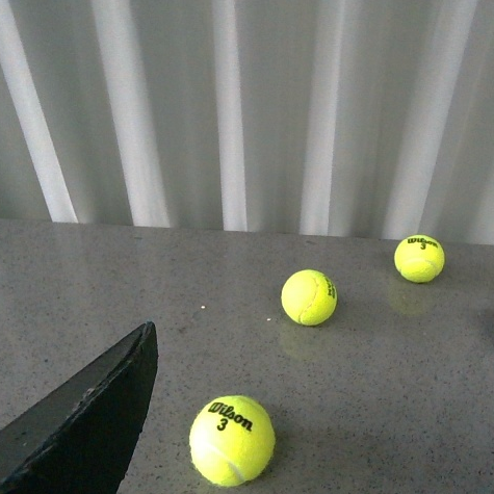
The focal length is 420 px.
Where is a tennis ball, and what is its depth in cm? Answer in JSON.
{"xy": [231, 437], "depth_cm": 31.1}
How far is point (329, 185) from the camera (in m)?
0.66
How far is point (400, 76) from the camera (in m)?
0.58
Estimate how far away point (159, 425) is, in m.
0.38
